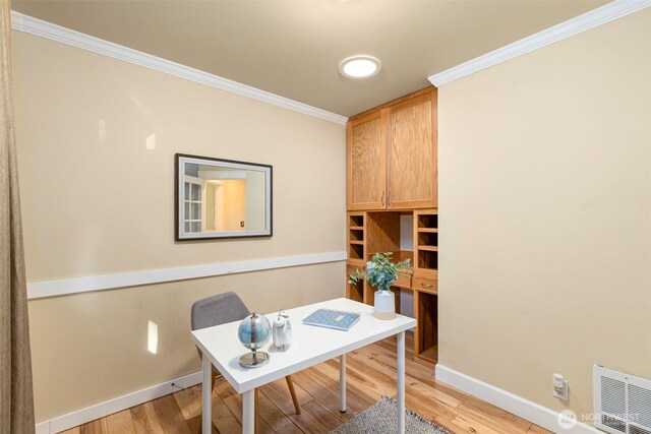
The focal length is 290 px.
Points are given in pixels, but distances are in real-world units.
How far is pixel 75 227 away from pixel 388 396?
2.40 metres

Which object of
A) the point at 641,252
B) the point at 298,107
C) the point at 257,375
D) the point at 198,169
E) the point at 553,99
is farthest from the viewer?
the point at 298,107

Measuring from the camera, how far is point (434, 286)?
2471mm

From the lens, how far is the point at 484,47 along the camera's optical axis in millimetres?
1945

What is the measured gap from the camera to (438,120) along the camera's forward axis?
93.9 inches

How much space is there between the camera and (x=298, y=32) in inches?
69.6

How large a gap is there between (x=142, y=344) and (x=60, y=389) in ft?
1.49

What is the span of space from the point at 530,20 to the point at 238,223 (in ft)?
7.91

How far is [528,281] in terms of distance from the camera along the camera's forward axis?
1892 millimetres

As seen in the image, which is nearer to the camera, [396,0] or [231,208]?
[396,0]

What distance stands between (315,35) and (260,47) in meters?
0.40

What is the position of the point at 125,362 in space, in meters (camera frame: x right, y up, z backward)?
(-1.36, -0.99, -1.96)

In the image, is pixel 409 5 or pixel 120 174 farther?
pixel 120 174

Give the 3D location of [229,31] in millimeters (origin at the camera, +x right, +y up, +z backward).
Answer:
(-590, 1142, -1769)

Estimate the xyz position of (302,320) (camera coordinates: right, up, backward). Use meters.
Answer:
(-0.13, -0.59, -1.65)

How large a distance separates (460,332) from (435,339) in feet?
2.32

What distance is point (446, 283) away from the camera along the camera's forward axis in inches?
91.8

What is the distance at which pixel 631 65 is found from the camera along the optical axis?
1.53 metres

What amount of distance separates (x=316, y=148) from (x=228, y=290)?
165 centimetres

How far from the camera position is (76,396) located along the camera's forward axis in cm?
180

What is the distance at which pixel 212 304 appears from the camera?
5.89 ft

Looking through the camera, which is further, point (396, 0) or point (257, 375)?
point (396, 0)

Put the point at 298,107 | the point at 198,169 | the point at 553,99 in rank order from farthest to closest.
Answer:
the point at 298,107
the point at 198,169
the point at 553,99
